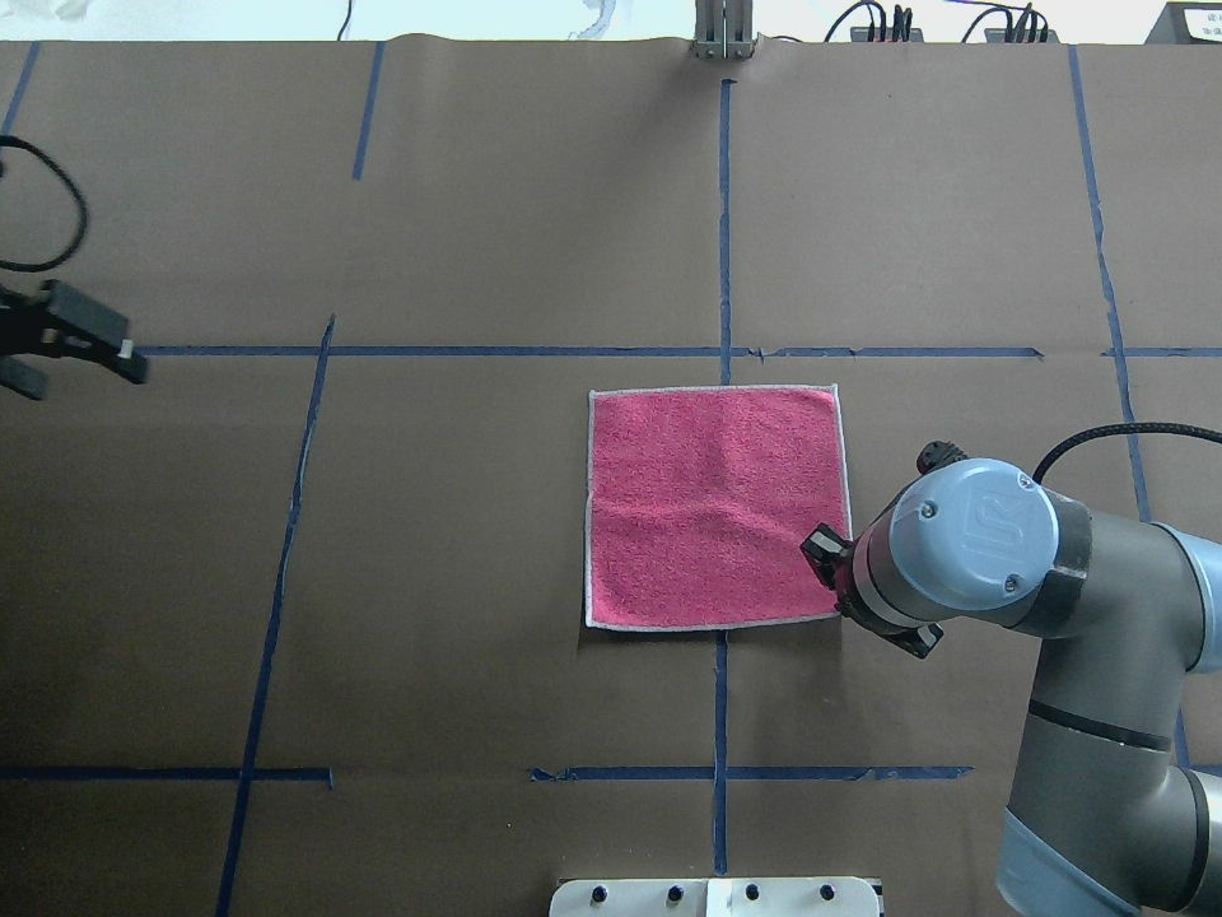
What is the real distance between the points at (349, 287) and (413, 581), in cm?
32.7
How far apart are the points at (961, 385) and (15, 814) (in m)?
0.910
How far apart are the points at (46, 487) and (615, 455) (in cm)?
53.4
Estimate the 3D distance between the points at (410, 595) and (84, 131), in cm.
67.1
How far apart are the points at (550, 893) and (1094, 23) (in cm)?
122.2
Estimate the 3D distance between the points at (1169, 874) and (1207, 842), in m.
0.025
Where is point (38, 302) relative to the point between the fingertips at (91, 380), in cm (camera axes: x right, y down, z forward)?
4.1, -4.2, -10.2
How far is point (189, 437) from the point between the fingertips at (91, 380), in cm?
17.6
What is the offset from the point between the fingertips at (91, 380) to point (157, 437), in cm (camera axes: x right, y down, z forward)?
-5.9, 4.1, 16.7
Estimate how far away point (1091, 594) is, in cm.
46.7
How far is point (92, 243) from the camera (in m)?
0.931
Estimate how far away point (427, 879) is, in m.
0.724
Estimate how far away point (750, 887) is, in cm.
70.7
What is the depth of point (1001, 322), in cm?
91.3
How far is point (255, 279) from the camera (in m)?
0.927
